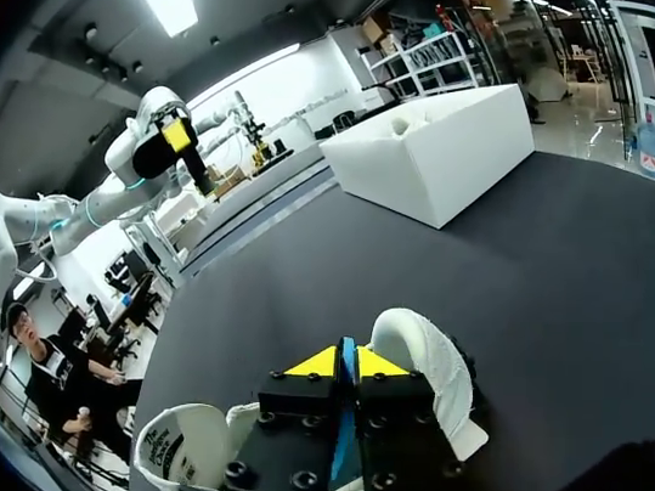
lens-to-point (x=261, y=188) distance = 5.2 feet
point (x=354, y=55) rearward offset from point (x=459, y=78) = 3.0 feet
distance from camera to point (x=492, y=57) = 7.5 feet
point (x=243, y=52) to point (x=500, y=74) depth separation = 3.7 feet
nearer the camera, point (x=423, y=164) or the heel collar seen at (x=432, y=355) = the heel collar seen at (x=432, y=355)
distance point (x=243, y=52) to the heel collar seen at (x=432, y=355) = 16.8 feet
